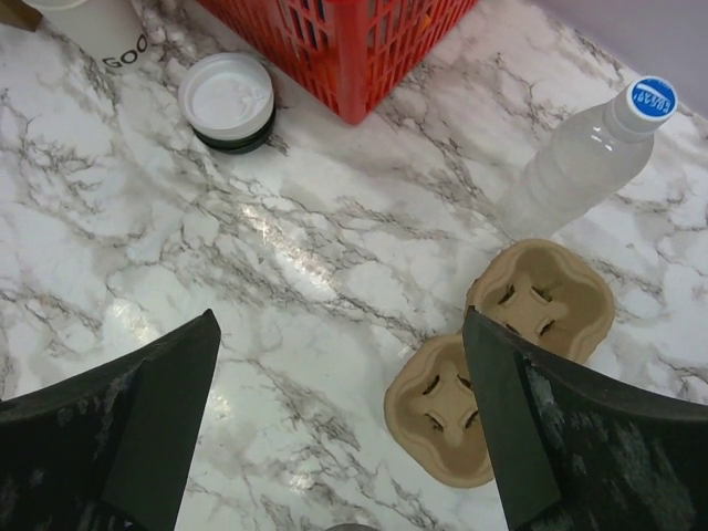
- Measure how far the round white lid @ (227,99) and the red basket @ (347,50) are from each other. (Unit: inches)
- 6.8 inches
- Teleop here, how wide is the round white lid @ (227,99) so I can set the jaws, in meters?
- 0.097 meters
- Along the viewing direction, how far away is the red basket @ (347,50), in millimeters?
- 322 millimeters
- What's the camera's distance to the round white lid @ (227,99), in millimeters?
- 441 millimeters
